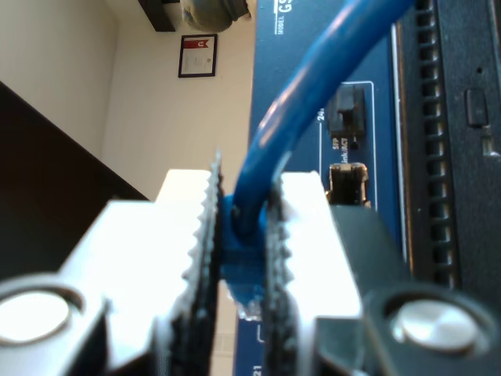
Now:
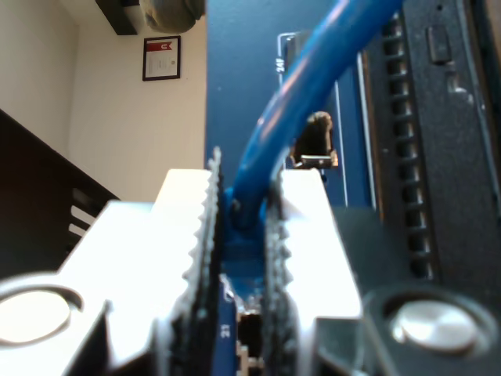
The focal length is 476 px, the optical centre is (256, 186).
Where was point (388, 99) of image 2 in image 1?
[424, 159]
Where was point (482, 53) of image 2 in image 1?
out of view
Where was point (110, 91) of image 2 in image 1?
[146, 86]
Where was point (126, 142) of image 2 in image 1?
[159, 137]
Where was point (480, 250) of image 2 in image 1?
out of view
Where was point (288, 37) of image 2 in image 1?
hidden
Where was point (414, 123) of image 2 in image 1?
[448, 184]
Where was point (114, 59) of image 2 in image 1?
[152, 55]
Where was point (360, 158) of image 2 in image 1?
[394, 212]
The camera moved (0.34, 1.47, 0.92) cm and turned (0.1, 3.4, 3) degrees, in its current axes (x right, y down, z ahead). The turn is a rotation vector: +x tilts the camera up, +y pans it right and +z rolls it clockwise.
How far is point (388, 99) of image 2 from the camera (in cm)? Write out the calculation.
In image 1: (424, 159)
Lens distortion: small
Corrected for the turn = (424, 159) rotated by (-0.1, -3.4, -3) degrees = (391, 152)
Disparity in y = 152 - 99 = 53 px
Pixels from centre = 152 - 186 = -34 px
Depth = (focal length · move down - pixels from centre · move ahead) / disparity = (476 · 1.47 - (-34) · 0.92) / 53 = (699.72 - (-31.28)) / 53 = 731 / 53 = 13.8 cm
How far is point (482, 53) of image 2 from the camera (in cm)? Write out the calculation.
In image 1: out of view, so can't triangulate
Depth ≈ 13.9 cm
